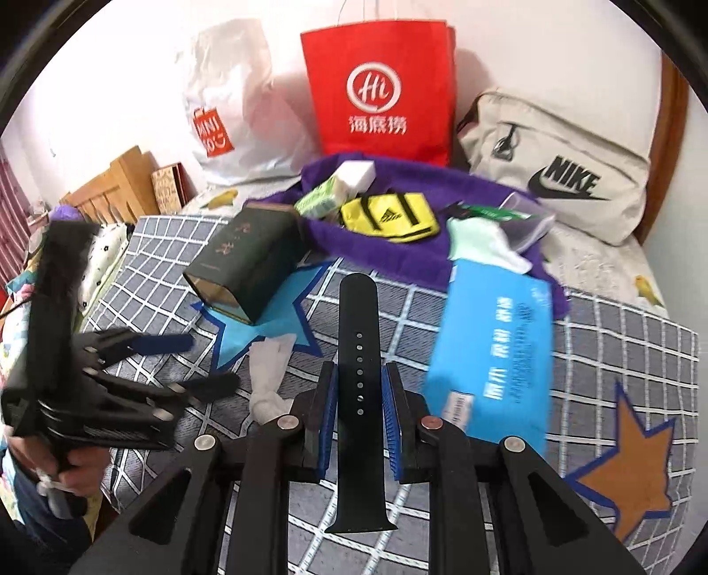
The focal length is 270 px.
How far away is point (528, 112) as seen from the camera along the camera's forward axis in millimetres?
270

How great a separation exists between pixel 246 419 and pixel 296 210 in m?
0.211

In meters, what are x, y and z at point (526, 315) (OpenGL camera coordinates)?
(0.118, -0.010, -0.168)

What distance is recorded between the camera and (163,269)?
332mm

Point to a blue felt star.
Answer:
(270, 330)

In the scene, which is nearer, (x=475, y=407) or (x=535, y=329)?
(x=475, y=407)

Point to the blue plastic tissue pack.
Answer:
(491, 349)

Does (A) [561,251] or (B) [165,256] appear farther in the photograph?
(B) [165,256]

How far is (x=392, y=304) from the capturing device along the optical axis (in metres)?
0.258

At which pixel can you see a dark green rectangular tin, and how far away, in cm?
[248,261], 23.1 cm

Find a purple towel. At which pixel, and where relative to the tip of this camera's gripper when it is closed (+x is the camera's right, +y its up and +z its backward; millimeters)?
[398, 251], offset (36, 83, -125)

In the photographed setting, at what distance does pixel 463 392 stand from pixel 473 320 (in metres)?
0.052

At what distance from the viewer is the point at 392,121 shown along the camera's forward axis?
0.356m

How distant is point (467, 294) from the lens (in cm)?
18.8

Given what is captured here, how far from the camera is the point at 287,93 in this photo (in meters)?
0.439

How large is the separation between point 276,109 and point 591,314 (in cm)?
54.0

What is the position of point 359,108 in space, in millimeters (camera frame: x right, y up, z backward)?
(0, 306, -355)

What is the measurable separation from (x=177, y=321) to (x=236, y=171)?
12.26 inches

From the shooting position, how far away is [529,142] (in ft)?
0.944

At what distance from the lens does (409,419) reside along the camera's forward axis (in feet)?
0.266

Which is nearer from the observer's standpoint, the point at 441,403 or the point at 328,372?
the point at 328,372
